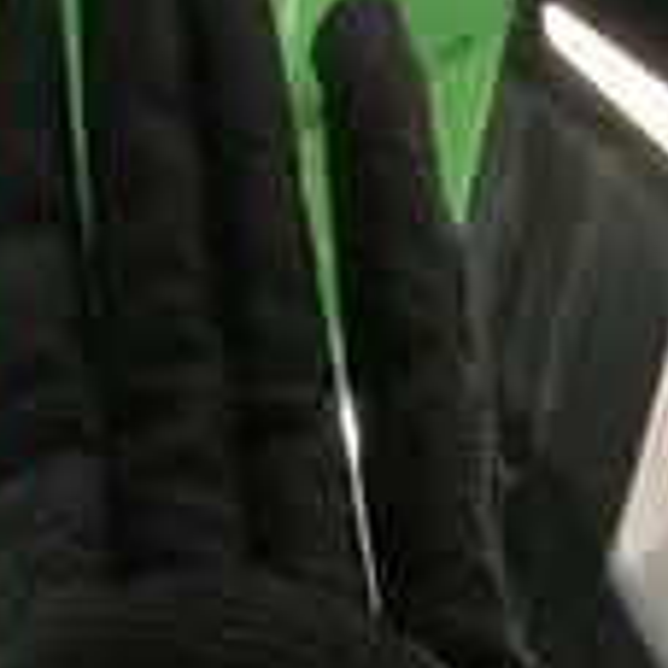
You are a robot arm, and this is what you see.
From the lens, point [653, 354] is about one hundred seventy-five centimetres away.
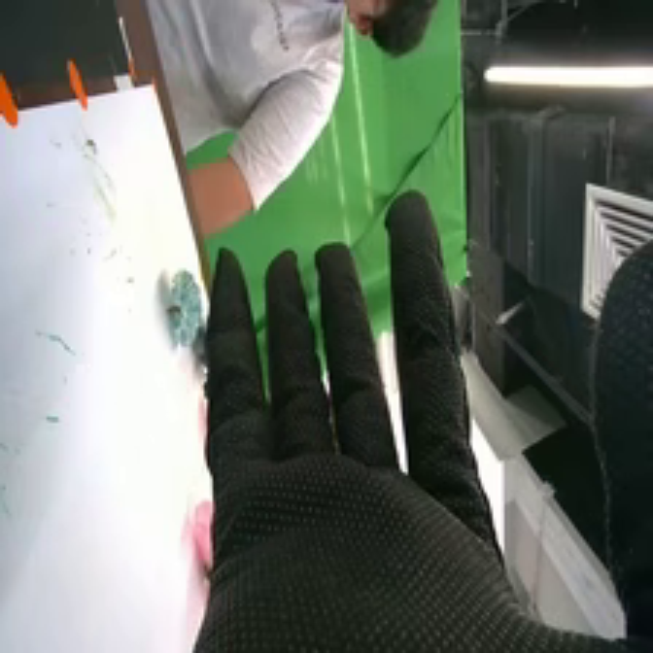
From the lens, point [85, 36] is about twenty-six centimetres away.
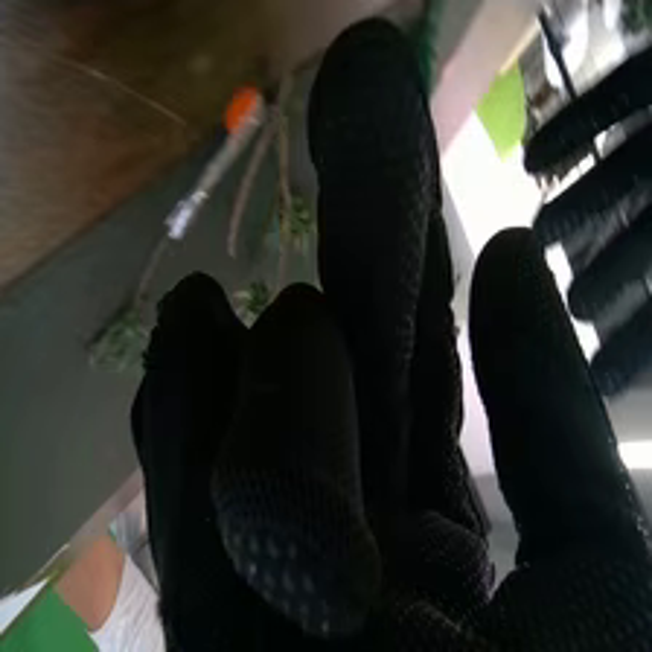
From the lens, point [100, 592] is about fifty-seven centimetres away.
